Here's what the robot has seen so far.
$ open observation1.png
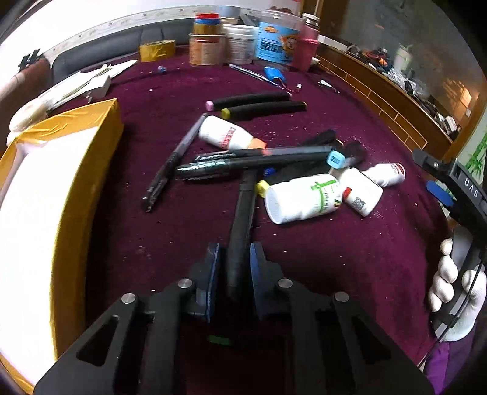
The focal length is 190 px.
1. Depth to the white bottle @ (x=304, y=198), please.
129 mm
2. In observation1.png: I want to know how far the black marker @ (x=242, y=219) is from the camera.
134 mm
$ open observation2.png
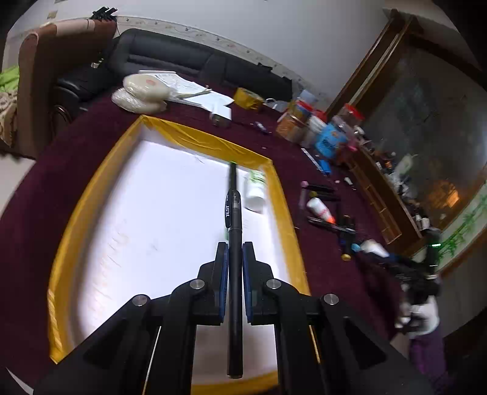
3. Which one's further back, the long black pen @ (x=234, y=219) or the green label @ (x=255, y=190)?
the green label
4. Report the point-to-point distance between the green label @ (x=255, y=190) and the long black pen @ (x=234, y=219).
122 mm
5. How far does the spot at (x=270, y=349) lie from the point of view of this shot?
149 mm
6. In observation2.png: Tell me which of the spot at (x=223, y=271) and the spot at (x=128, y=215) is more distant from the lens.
the spot at (x=128, y=215)
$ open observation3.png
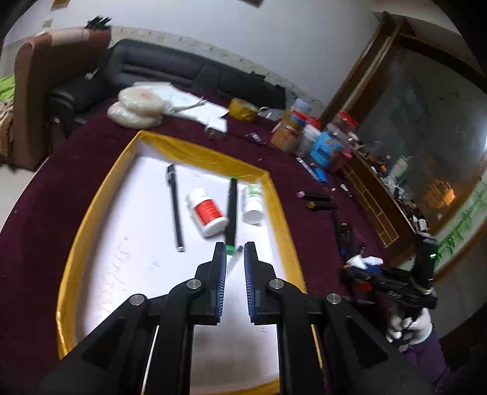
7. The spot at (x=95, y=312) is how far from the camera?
106 mm
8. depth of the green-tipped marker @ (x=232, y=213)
255 mm
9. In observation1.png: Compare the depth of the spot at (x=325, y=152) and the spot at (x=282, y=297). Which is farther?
the spot at (x=325, y=152)
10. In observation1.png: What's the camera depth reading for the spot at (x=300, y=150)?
163 mm
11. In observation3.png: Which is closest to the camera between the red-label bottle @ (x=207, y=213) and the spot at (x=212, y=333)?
the spot at (x=212, y=333)
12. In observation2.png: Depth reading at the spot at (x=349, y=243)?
336 mm
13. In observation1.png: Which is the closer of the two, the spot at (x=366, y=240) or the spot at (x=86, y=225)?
the spot at (x=86, y=225)
